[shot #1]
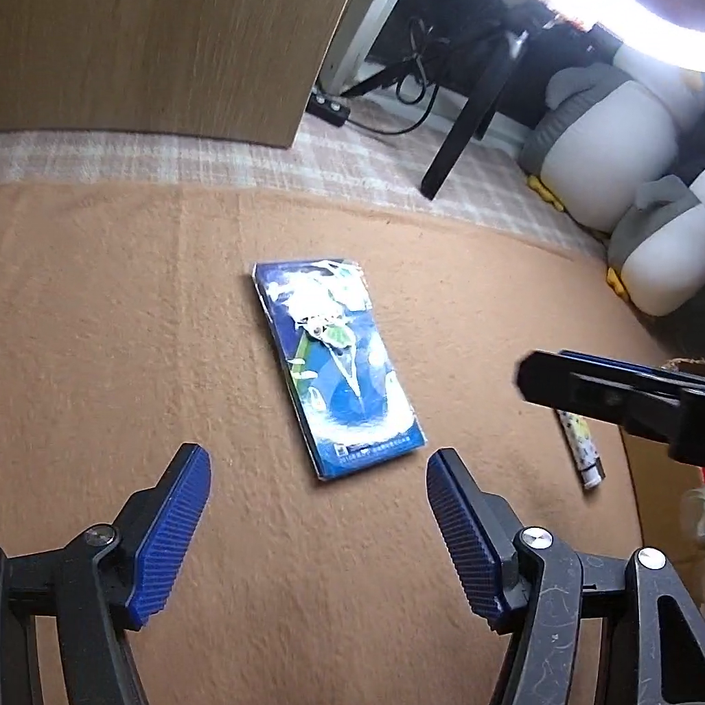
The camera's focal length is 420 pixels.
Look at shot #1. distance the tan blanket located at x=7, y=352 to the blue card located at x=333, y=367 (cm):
15.0
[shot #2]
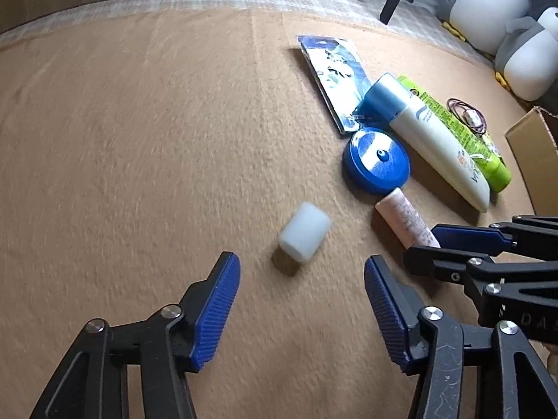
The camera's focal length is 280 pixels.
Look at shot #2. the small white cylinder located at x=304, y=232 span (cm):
3.2
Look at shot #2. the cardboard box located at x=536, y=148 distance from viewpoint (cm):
24.5
